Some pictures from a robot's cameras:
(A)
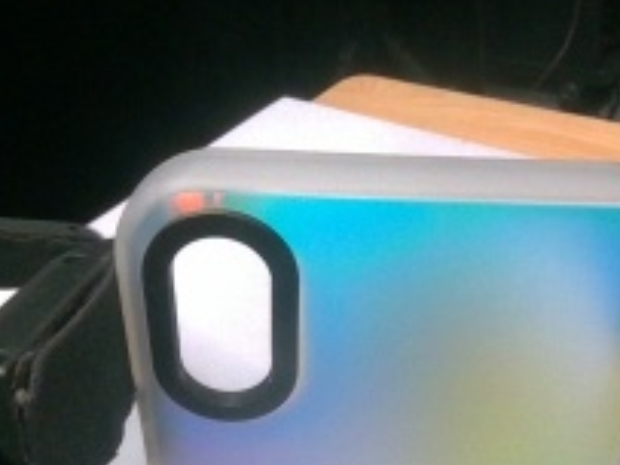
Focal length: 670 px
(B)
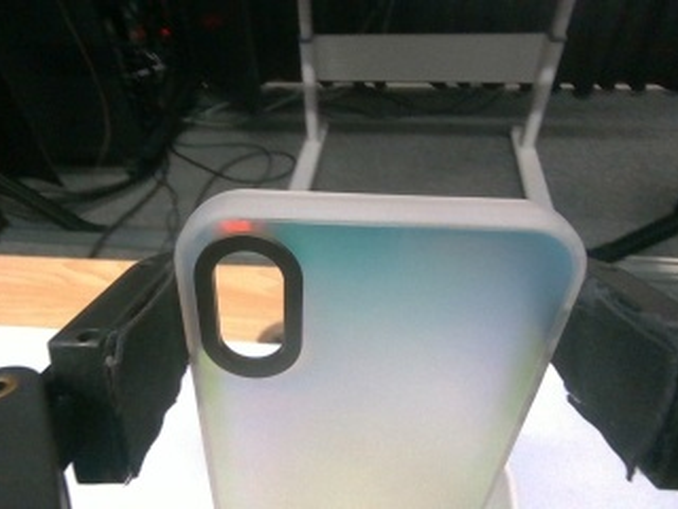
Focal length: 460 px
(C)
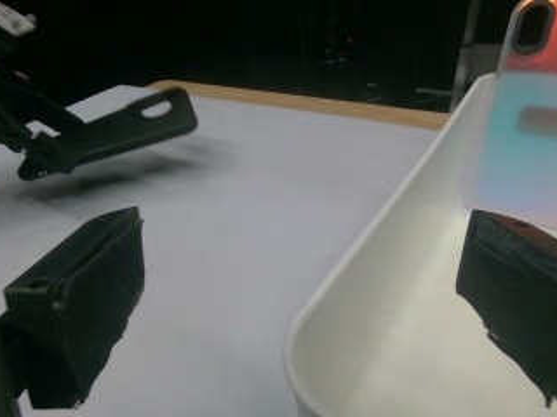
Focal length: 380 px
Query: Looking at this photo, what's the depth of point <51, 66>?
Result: It's about 44.3 inches away.
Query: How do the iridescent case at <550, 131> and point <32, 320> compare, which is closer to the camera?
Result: Point <32, 320> is closest.
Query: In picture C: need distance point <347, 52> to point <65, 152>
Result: They're about 75.3 inches apart.
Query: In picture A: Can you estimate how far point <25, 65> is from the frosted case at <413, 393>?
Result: 42.7 inches or so.
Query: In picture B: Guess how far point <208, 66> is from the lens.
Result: 70.9 inches.
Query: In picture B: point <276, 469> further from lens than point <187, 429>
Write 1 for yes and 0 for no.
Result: 0
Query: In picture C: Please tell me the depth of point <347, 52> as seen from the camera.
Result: 77.8 inches, roughly.
